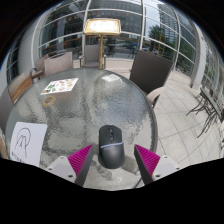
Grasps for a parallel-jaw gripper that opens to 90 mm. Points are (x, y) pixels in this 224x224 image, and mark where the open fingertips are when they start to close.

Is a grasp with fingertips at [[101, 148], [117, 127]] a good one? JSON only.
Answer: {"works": false, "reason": "finger_hits_object"}

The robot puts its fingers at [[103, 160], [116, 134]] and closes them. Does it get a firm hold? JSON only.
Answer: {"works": false, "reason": "too_narrow"}

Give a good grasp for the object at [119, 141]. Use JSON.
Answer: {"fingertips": [[94, 146], [126, 146]]}

